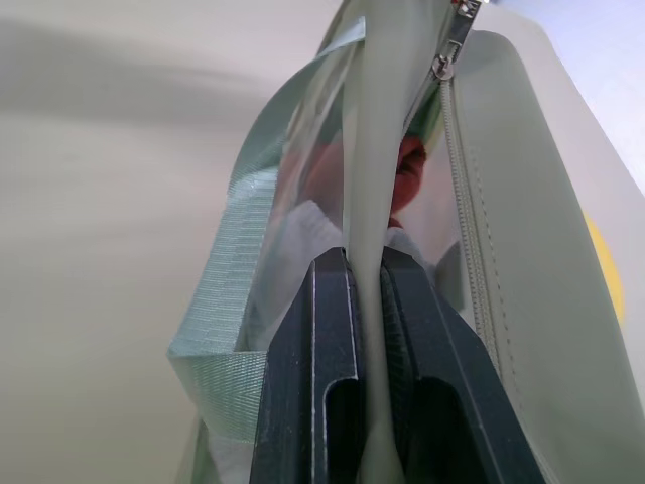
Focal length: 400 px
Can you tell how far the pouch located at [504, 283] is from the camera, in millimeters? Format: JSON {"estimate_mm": 91}
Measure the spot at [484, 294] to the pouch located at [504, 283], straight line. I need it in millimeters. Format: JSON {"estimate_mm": 6}
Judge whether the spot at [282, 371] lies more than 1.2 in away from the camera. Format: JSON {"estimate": true}
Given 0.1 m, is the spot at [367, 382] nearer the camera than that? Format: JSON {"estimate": true}
